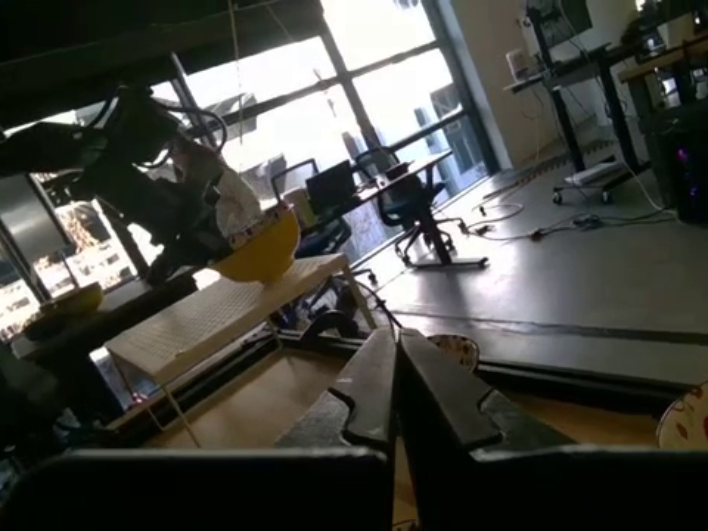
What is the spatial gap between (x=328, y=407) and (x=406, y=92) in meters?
4.947

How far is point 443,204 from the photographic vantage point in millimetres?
4975

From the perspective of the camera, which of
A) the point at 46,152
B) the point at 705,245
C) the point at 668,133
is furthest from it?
the point at 668,133

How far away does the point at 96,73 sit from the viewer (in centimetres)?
322.0

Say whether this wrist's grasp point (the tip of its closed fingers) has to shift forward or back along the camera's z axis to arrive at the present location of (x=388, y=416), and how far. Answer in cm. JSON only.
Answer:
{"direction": "back", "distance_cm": 4.3}

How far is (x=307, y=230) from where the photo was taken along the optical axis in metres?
2.637

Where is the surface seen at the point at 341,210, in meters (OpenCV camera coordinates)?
(-0.074, -0.327, 2.838)

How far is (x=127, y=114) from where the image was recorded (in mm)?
537

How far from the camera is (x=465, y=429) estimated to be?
0.063 meters

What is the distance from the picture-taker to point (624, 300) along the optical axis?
2.117m

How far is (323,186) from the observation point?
2854mm

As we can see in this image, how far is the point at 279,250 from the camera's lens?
1.706 ft

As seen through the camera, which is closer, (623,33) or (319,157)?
(623,33)

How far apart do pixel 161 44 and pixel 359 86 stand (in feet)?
5.704

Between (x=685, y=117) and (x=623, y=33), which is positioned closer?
(x=685, y=117)

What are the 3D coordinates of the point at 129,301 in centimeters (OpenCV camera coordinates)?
(-54.4, 8.7, 115.2)

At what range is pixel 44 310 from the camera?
1189 mm

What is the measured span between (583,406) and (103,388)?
1.106 meters

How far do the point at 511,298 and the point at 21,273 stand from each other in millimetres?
2950

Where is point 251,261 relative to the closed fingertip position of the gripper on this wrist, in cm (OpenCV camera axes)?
(-12.1, -2.3, 40.6)

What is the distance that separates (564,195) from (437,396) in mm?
4273

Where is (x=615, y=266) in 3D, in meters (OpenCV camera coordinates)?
(1.342, 0.004, 2.444)

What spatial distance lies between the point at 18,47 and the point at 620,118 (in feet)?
12.980

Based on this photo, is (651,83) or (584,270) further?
(651,83)

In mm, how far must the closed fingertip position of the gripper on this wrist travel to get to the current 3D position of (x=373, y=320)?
443

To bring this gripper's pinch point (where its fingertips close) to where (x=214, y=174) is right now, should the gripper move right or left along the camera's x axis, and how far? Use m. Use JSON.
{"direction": "left", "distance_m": 0.167}

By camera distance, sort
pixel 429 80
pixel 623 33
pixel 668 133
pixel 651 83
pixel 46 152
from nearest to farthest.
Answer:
pixel 46 152
pixel 668 133
pixel 651 83
pixel 623 33
pixel 429 80
